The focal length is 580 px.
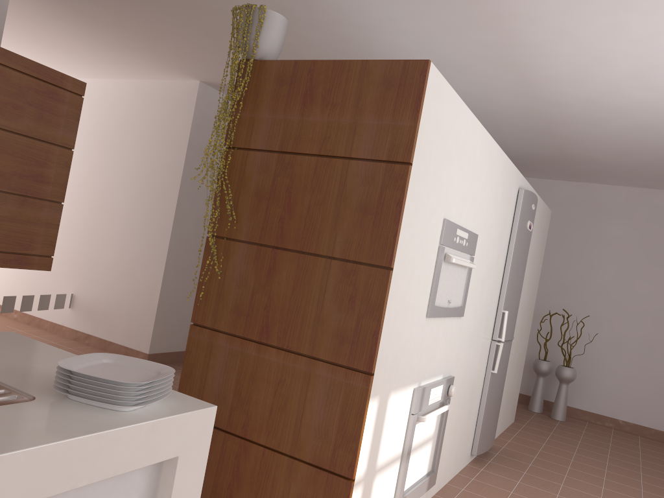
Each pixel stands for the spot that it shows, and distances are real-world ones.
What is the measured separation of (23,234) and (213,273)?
1573mm

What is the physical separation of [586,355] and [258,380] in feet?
15.8

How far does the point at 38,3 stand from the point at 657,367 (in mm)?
6240

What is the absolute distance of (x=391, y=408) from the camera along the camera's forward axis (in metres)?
2.39

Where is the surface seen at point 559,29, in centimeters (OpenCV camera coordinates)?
(111, -107, 281)

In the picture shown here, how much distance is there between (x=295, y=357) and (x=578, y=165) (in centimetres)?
428

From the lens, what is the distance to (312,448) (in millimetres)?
2224

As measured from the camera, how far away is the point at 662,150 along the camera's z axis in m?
4.51

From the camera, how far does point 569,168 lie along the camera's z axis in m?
5.74

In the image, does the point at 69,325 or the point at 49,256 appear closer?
the point at 49,256

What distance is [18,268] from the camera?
3.40 metres

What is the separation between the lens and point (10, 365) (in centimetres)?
141

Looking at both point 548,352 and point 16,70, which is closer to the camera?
point 16,70

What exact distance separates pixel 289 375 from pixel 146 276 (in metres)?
3.12

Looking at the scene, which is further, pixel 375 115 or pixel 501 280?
pixel 501 280

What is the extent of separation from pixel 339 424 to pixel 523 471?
7.66 feet

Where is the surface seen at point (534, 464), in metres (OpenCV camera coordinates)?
(1.46, 1.55, 4.13)

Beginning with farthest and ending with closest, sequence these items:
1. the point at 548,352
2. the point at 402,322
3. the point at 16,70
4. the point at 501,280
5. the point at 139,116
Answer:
1. the point at 548,352
2. the point at 139,116
3. the point at 501,280
4. the point at 16,70
5. the point at 402,322

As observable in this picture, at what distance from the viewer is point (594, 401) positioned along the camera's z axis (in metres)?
6.01

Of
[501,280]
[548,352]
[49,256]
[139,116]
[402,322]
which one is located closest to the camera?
[402,322]

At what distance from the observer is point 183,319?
17.3ft

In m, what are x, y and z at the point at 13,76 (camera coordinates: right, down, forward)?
(-1.77, -0.96, 3.20)

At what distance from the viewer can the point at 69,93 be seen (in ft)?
11.5
